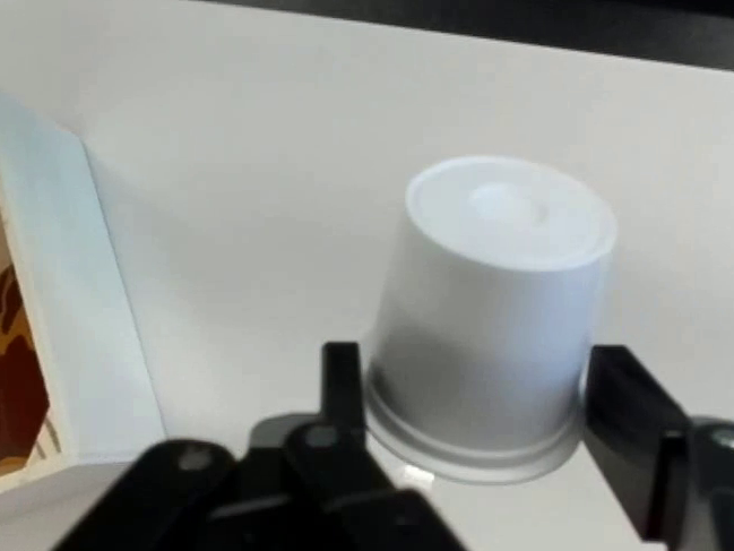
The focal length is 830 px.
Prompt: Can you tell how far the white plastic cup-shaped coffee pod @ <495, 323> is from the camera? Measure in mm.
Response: 140

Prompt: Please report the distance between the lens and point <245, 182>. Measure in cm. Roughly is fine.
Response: 31

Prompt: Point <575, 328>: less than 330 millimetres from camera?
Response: yes

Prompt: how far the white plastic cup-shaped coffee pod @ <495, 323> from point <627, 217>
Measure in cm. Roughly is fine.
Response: 15

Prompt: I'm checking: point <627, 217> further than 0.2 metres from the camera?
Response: yes

